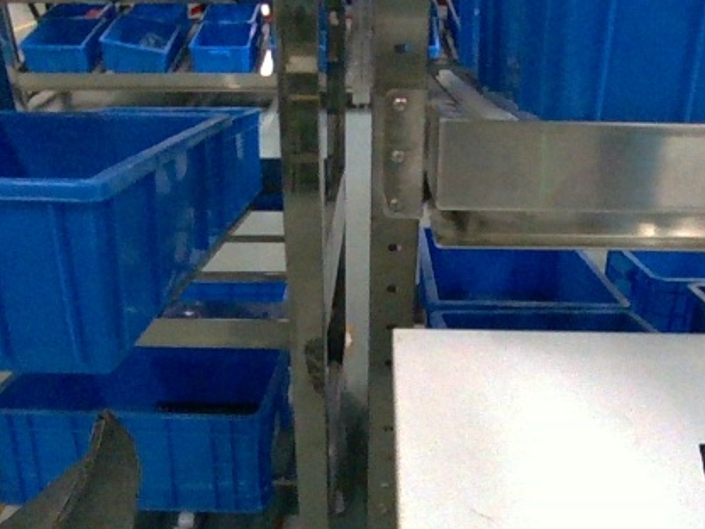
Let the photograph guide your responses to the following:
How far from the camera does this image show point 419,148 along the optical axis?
66.5 centimetres

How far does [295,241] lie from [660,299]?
2.879ft

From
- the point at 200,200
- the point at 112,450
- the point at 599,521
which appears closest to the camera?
the point at 112,450

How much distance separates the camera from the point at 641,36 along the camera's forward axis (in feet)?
1.678

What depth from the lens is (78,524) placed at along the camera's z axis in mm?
79

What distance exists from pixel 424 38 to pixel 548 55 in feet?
0.396

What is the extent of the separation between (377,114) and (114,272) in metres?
0.279

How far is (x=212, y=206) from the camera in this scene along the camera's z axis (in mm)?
950

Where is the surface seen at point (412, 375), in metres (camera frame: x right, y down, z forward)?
(0.049, 0.090, 0.549)

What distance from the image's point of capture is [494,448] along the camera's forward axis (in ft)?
1.554

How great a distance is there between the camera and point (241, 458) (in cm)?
100.2

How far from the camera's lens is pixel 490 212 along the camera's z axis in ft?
1.905

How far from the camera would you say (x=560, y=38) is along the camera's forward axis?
1.740 ft

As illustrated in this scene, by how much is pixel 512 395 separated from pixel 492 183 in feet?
0.550

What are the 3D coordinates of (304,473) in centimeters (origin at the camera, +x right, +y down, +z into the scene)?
(-6.0, 26.2, 84.2)

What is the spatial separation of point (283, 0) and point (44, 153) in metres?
0.555

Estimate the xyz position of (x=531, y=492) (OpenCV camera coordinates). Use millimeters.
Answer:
(116, 149, 437)

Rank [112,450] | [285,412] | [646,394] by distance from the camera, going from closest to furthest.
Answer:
[112,450] → [646,394] → [285,412]

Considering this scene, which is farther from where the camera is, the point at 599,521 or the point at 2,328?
the point at 2,328

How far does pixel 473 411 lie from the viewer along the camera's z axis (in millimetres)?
510

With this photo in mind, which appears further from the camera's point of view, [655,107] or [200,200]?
[200,200]

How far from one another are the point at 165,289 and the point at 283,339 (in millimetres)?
138

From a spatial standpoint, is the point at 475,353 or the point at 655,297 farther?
the point at 655,297
